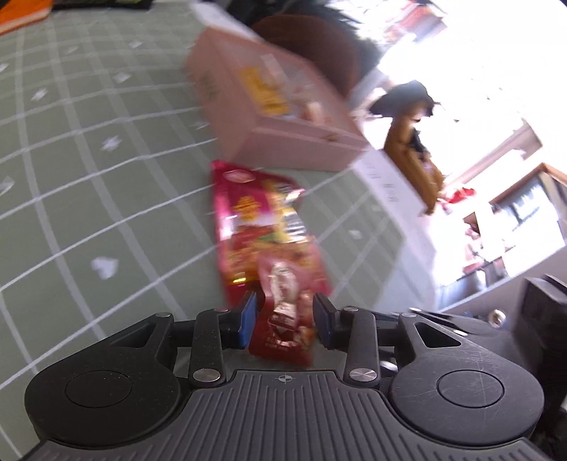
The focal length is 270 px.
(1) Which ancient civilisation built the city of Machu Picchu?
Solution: Machu Picchu was built by the Inca civilisation.
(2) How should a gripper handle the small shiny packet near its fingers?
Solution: Grip gently; avoid crushing it.
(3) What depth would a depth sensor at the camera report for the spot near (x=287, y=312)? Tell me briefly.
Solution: 16.2 centimeters.
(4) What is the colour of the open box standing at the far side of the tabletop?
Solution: The open box is pink.
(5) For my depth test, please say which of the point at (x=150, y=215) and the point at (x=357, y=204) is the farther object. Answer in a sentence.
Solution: The point at (x=357, y=204) is the more distant one.
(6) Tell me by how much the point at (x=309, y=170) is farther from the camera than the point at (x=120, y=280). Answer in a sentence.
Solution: My estimate is 18.5 centimeters.
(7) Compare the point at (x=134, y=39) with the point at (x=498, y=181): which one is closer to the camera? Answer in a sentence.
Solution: The point at (x=134, y=39) is closest.
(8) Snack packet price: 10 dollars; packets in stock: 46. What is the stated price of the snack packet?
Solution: The stated price of the snack packet is 10 dollars.
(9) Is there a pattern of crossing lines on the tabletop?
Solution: Yes, the tabletop has a pattern of crossing lines.
